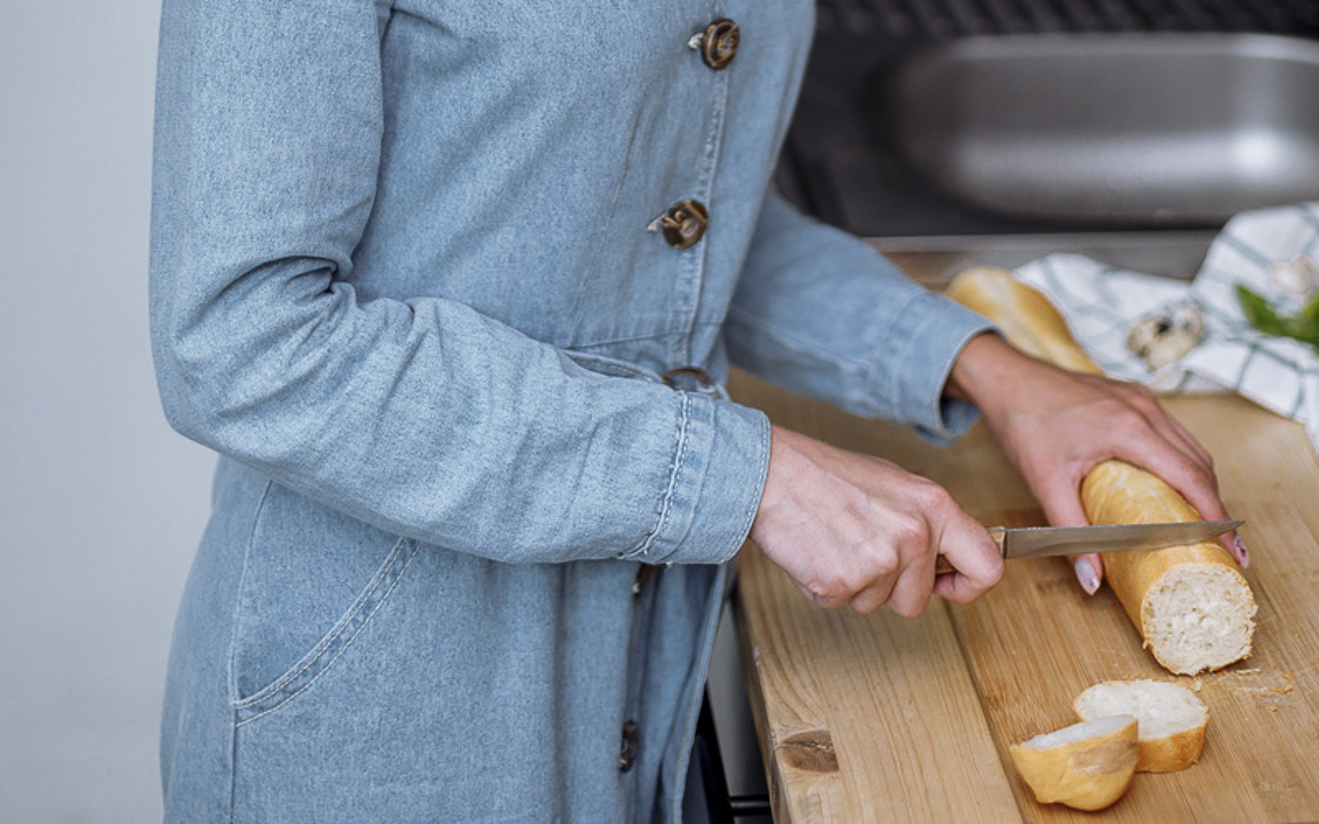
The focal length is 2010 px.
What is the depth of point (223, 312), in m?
0.937
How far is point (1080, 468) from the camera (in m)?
1.205
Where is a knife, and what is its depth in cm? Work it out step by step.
Location: (1097, 538)
Edges: (938, 557), (1242, 521)
Span in pixels = √((1242 - 938)² + (557 - 521)²) = 306 px
Real span ≈ 17.1 cm
Distance = focal length · real span / span in pixels = 2010 · 17.1 / 306 = 112.3 cm
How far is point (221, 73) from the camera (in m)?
0.911
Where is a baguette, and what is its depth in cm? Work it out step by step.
Location: (1120, 491)
Edges: (988, 267), (1225, 663)
Span in pixels = √((1225 - 988)² + (663 - 267)²) = 462 px
Real span ≈ 26.0 cm
Distance = focal length · real span / span in pixels = 2010 · 26.0 / 462 = 113.1 cm
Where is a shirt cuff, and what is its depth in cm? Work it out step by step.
Location: (711, 483)
Edges: (683, 562), (737, 404)
Span in pixels = √((737 - 683)² + (562 - 404)²) = 167 px
Real span ≈ 8.5 cm
Distance = focal length · real span / span in pixels = 2010 · 8.5 / 167 = 102.3 cm
